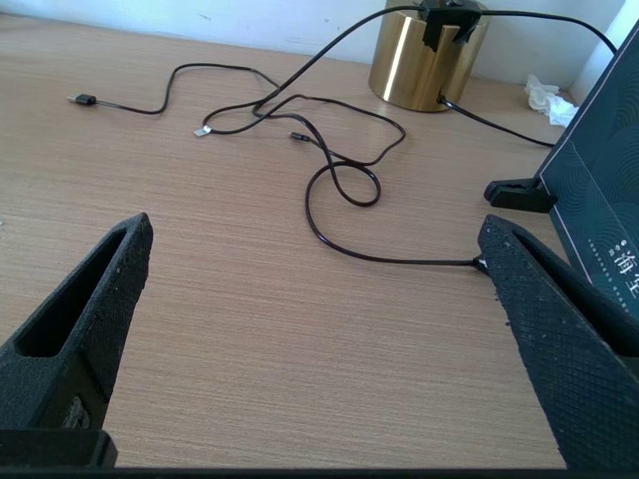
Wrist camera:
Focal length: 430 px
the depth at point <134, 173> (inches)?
15.4in.
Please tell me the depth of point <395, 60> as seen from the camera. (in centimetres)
50.6cm.
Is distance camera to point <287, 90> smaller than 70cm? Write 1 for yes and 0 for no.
1
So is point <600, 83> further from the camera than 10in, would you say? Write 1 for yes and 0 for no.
1
